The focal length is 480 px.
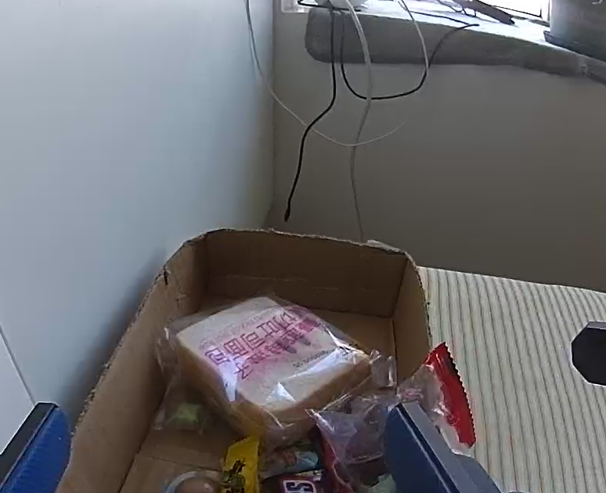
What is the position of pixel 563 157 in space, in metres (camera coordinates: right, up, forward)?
(0.412, 0.141, 0.671)

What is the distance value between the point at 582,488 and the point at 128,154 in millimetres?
359

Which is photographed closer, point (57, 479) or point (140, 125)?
point (57, 479)

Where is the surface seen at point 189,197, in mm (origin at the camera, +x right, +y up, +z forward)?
(-94, 42, 396)

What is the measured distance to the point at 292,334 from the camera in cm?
27.9

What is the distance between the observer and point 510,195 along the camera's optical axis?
2.328 ft

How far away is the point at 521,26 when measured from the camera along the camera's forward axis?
90.4 cm

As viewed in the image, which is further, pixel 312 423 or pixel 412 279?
pixel 412 279

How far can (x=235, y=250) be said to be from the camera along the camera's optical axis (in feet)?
1.194

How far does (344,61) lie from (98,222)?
0.503 m

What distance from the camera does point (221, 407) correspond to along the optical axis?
0.246 meters

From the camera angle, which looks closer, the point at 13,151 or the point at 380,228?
the point at 13,151

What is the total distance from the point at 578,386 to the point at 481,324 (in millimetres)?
99

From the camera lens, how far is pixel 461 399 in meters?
0.204

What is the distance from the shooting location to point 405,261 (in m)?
0.347

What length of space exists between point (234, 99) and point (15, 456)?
1.543 feet

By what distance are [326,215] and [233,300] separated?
15.84 inches

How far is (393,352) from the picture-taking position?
339mm

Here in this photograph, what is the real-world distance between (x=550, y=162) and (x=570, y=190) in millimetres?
61

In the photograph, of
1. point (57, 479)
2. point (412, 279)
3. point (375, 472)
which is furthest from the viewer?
point (412, 279)

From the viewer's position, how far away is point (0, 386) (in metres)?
0.163

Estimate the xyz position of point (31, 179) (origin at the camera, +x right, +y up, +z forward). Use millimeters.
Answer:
(-116, 31, 184)

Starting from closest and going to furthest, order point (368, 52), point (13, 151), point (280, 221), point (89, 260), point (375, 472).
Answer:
point (13, 151) < point (375, 472) < point (89, 260) < point (368, 52) < point (280, 221)
